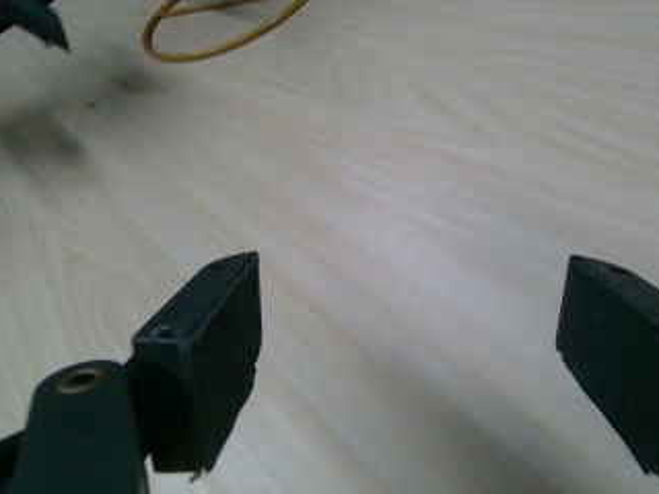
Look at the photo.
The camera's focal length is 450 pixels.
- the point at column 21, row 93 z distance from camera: 40.7 centimetres.
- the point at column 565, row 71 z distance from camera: 19.9 centimetres.
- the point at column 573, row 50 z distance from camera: 20.4 centimetres.
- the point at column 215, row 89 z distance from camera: 29.8 centimetres.
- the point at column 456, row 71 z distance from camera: 22.5 centimetres.
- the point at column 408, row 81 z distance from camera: 23.3 centimetres.
